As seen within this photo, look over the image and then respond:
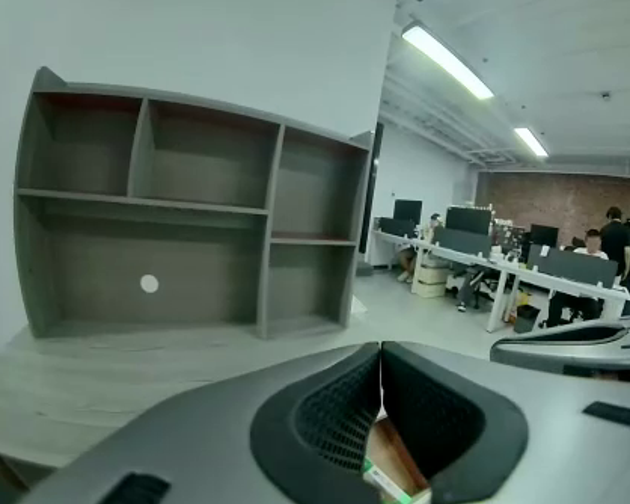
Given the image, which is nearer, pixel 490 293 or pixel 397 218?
pixel 490 293

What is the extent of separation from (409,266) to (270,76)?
3097mm

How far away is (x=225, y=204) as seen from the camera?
1.911ft

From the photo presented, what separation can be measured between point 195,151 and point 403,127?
3278 millimetres

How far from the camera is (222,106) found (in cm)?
42.2

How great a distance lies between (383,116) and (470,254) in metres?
2.16

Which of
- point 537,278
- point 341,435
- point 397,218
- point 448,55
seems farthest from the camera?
point 397,218

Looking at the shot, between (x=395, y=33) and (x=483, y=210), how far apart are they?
177.1 centimetres

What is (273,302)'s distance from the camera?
0.69 metres

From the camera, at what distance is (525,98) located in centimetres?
135.6

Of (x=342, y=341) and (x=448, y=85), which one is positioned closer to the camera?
(x=342, y=341)

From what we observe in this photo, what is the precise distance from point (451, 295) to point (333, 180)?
2741 mm

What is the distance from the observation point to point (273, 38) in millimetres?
502

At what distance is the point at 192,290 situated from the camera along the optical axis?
0.60 metres

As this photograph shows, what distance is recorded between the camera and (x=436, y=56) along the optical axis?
44.51 inches

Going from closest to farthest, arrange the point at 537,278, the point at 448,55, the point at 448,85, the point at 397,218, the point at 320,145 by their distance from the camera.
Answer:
the point at 320,145, the point at 448,55, the point at 537,278, the point at 448,85, the point at 397,218

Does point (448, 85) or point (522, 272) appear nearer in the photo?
point (522, 272)

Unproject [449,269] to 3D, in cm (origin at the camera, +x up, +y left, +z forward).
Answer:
(-24.8, -170.9, 256.7)

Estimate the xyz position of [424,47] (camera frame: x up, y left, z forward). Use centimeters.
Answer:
(141.2, -66.7, 108.1)

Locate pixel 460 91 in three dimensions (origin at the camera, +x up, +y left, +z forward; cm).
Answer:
(174.1, -146.9, 174.8)

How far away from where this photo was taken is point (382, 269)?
11.793 feet

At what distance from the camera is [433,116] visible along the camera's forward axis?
248.1 centimetres

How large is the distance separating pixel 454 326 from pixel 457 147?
119.51 inches
